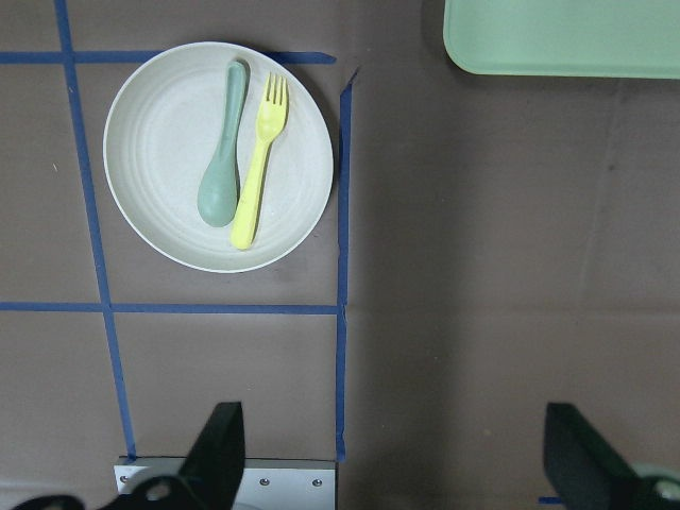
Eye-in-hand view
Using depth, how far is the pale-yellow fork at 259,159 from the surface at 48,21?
0.214 m
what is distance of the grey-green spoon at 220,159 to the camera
0.455 m
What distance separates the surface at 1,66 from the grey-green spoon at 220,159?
0.207 m
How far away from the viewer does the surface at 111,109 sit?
0.425 m
